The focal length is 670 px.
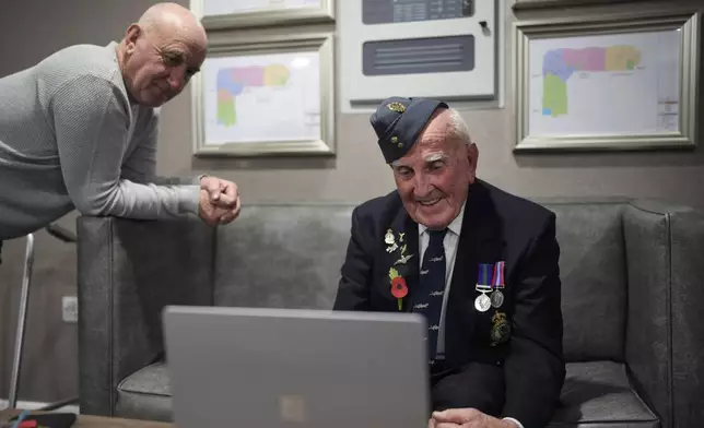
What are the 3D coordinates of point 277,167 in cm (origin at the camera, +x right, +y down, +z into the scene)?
(-28, -17, 247)

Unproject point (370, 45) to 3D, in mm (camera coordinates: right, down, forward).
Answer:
(64, -595, 2344)

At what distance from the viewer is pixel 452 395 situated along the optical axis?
1367 millimetres

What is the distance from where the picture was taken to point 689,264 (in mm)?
1476

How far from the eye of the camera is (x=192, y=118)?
251 cm

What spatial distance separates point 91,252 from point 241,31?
1082 millimetres

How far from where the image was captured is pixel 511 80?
2236 millimetres

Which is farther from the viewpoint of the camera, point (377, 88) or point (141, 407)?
point (377, 88)

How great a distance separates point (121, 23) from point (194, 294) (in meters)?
1.13

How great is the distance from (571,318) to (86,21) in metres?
2.09

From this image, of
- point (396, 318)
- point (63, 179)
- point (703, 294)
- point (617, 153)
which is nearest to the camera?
point (396, 318)

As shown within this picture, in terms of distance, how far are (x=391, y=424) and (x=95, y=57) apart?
1.34 metres

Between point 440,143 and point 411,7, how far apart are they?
106 centimetres

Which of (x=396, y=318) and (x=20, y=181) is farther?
(x=20, y=181)

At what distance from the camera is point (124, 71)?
70.1 inches

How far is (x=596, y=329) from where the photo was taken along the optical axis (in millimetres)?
1949

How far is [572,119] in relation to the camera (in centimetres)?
219

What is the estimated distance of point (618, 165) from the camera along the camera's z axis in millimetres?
2170

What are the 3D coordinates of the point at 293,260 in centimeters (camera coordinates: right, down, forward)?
(-19, 15, 220)

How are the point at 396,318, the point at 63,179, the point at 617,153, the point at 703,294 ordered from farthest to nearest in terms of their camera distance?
the point at 617,153
the point at 63,179
the point at 703,294
the point at 396,318

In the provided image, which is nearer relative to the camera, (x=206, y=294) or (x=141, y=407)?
(x=141, y=407)

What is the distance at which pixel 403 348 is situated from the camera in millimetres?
787

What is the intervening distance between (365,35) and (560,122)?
733mm
